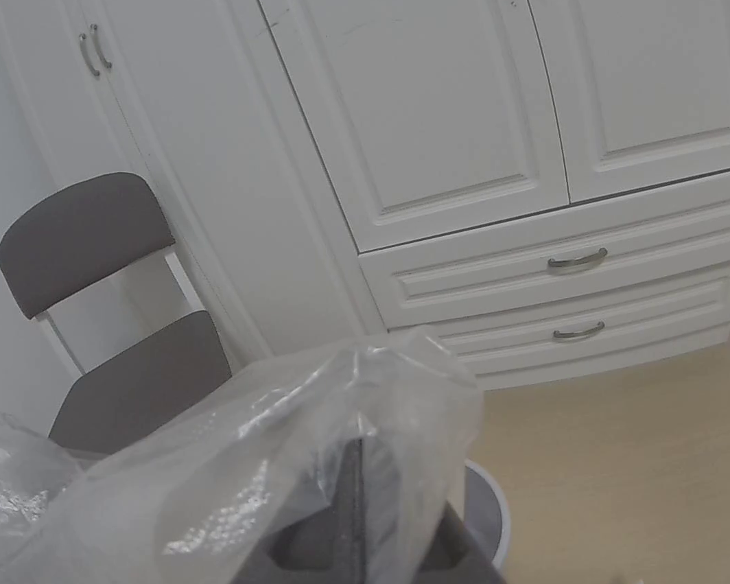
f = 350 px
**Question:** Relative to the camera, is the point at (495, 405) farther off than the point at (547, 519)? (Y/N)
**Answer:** Y

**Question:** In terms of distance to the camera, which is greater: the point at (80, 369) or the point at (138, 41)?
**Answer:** point at (80, 369)

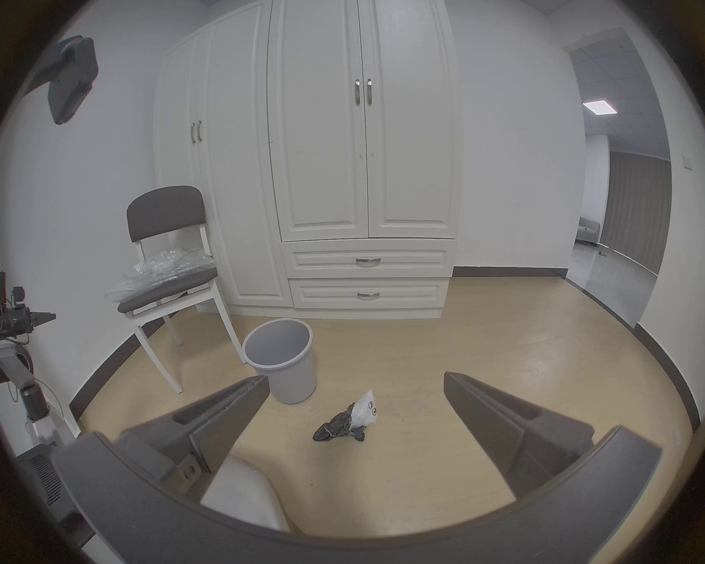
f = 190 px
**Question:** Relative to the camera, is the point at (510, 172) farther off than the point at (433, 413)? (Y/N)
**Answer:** Y

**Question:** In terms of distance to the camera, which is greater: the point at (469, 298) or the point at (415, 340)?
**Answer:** point at (469, 298)

